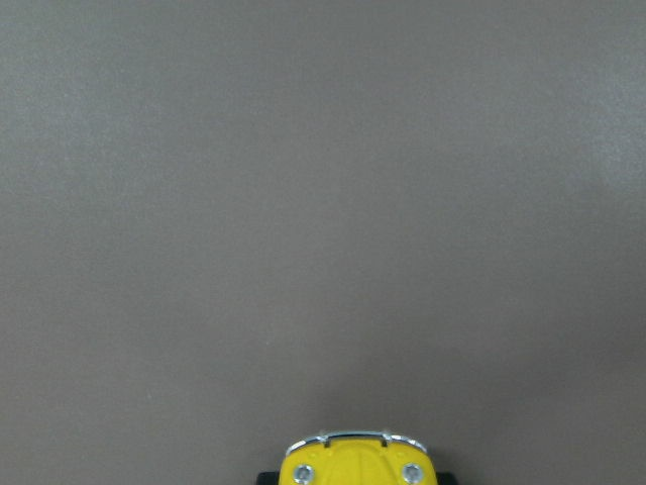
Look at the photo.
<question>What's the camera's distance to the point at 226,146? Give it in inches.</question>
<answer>7.2 in.</answer>
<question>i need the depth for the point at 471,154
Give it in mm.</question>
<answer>181 mm.</answer>
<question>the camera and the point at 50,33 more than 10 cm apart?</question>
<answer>Yes.</answer>
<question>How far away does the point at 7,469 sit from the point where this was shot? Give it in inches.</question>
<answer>6.8 in.</answer>
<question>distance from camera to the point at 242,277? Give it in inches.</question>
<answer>7.0 in.</answer>
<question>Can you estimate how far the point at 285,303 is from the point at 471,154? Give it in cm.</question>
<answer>9.2 cm.</answer>
